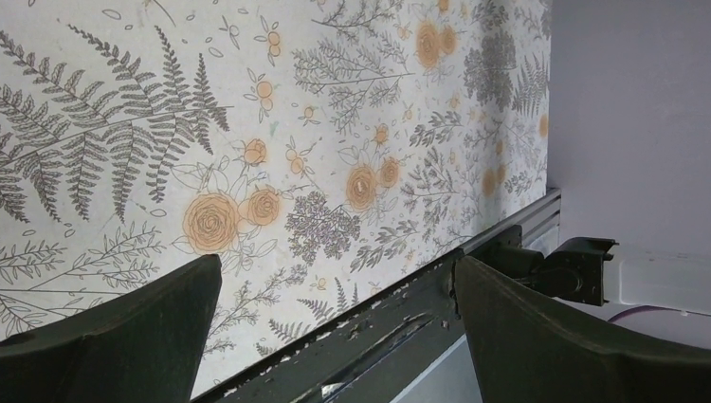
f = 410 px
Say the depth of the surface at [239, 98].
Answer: 270 mm
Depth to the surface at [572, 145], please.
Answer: 760 mm
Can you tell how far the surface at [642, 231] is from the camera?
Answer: 720 mm
